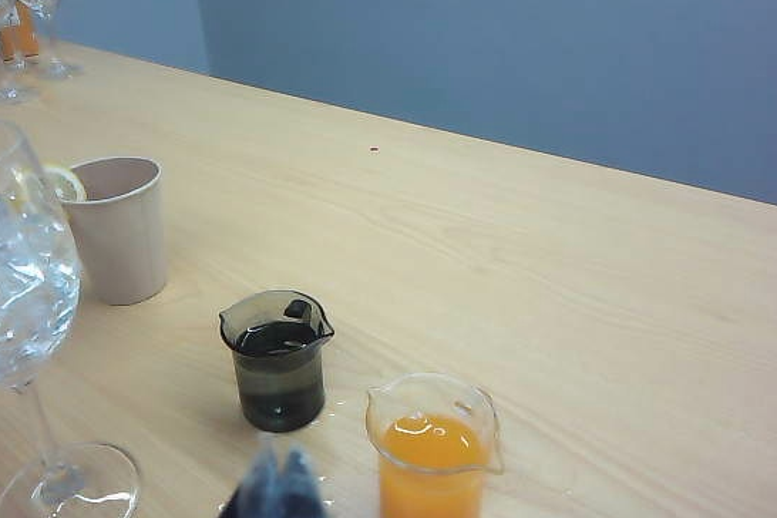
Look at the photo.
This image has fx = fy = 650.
How far are the gripper fingertips from the coconut rum?
27.7cm
